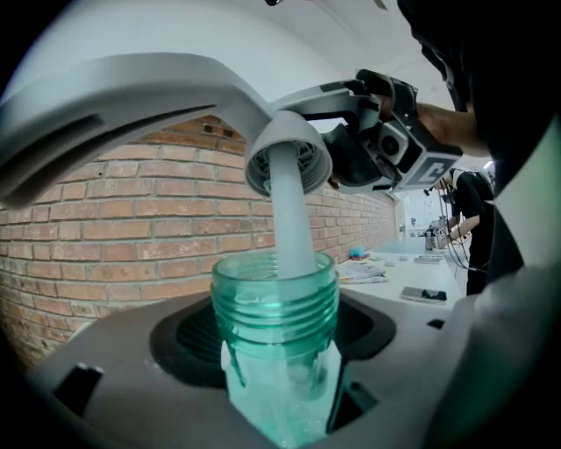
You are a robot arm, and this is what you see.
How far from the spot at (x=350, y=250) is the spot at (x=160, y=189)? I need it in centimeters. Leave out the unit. 104.6
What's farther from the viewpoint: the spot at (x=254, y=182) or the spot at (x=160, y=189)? spot at (x=160, y=189)
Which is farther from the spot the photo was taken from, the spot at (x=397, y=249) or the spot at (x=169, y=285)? spot at (x=397, y=249)
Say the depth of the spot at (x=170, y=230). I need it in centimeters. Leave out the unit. 31.2
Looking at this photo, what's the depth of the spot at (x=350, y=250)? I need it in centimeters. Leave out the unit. 85.5
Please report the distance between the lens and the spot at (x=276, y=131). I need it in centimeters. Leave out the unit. 7.5
